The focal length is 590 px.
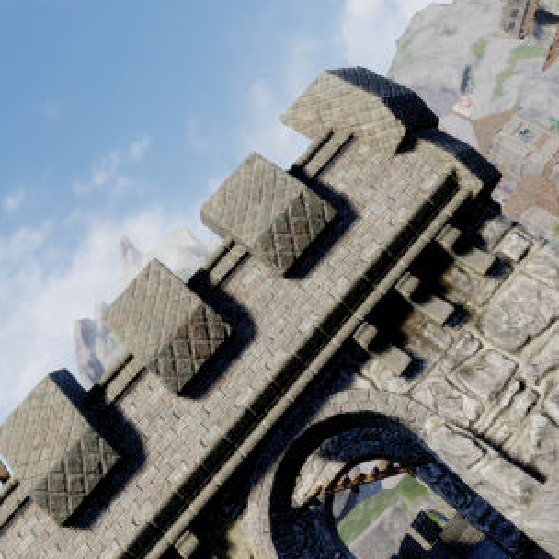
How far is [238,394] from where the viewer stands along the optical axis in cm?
926

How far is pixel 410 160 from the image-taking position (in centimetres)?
1008

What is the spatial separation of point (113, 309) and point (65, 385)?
1494 millimetres

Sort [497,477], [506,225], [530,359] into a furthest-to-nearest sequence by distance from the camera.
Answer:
1. [506,225]
2. [530,359]
3. [497,477]

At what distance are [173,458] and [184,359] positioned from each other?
146cm

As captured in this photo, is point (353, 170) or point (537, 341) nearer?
point (537, 341)

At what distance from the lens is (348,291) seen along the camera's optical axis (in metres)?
9.47

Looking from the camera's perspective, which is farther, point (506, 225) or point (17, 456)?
point (506, 225)

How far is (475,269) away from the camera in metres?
9.70

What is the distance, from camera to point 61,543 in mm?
8931

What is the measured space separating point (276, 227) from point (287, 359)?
6.75 ft

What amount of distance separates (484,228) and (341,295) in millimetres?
2543

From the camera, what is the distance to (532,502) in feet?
27.9

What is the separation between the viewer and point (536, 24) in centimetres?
8281

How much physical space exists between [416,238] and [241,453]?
424 cm

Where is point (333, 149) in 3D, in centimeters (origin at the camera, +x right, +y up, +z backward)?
(86, 227, -1027)

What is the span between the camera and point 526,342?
9404 millimetres

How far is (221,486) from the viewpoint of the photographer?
898 cm

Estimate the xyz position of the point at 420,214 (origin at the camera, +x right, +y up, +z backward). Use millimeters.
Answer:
(2094, 1085, -9750)

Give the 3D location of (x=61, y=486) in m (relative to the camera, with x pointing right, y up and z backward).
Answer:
(-3.31, -3.08, -8.78)

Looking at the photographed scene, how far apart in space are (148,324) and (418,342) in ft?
13.5

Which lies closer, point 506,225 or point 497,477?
point 497,477

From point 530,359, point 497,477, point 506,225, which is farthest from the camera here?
point 506,225
